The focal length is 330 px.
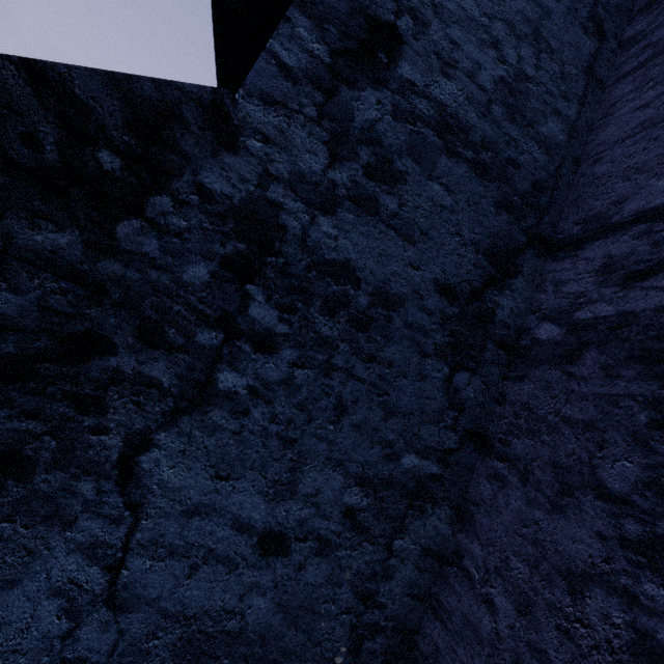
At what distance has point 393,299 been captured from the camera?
2.14m

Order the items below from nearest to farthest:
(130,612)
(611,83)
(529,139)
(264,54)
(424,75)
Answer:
(130,612) < (264,54) < (424,75) < (529,139) < (611,83)

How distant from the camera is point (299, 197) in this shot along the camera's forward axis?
6.51ft

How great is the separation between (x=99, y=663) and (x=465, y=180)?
345cm

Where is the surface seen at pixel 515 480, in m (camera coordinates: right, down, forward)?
(1.07, 0.87, 1.94)

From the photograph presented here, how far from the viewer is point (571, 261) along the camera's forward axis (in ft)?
7.57

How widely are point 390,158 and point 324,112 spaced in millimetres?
500

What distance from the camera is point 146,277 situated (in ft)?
5.65

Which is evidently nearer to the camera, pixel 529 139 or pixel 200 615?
pixel 200 615

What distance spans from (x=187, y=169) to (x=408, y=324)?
1.56 meters

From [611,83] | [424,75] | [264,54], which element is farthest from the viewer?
[611,83]

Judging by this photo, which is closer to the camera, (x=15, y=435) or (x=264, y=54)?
(x=15, y=435)

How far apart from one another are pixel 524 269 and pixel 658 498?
1.59m

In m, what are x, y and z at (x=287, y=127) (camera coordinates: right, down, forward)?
(-0.26, -1.22, 1.98)

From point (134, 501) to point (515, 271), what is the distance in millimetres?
2772

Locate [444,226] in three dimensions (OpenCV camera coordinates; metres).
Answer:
(0.77, -0.72, 2.28)

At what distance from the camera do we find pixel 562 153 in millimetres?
2639

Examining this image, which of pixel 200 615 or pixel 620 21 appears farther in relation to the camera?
pixel 620 21

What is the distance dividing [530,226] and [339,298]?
163 centimetres

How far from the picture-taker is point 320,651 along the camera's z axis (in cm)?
187

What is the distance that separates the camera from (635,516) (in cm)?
139

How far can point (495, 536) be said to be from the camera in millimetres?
1891

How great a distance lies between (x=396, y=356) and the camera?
212 cm
